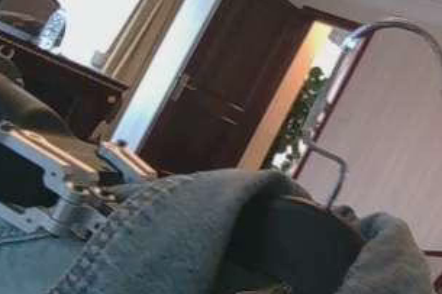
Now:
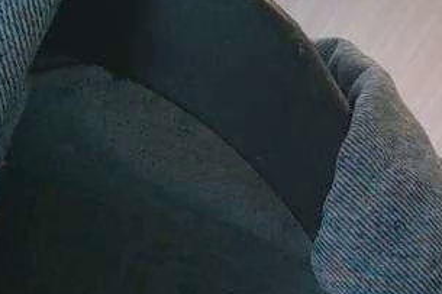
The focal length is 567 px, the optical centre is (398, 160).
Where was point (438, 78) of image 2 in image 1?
out of view
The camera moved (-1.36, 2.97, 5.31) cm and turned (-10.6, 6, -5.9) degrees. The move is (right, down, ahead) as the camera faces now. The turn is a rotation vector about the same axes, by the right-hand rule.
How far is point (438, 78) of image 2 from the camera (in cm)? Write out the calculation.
In image 1: out of view, so can't triangulate
Estimated depth ≈ 380.3 cm
